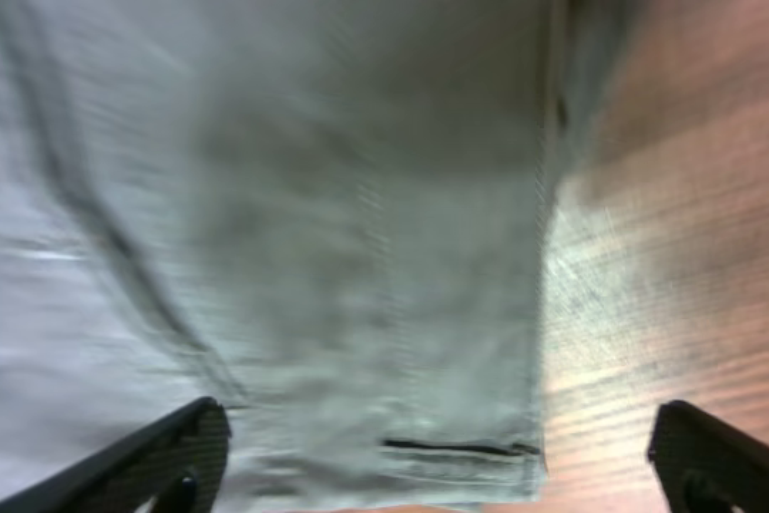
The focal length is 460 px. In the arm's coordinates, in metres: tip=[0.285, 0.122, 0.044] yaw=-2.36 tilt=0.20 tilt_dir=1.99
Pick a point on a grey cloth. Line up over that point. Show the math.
Grey cloth: pixel (299, 156)
Where the gripper would land: (454, 267)
Offset right in the image: about -0.043 m
Offset up in the image: about 0.034 m
Image right, in the arm's axes = (cos(yaw), sin(yaw)) = (cos(-2.36), sin(-2.36)) = (-0.710, -0.704)
Image up, in the arm's axes = (-sin(yaw), cos(yaw)) = (0.704, -0.710)
Move = offset right * image right + offset up * image up = -0.043 * (-0.710, -0.704) + 0.034 * (0.704, -0.710) = (0.054, 0.006) m
New position = tip + move = (0.285, 0.122) + (0.054, 0.006) = (0.339, 0.128) m
Length of the move = sqrt(0.054^2 + 0.006^2) = 0.054 m
Lined up before the move (within 0.02 m)? 0.054 >= 0.02, so no
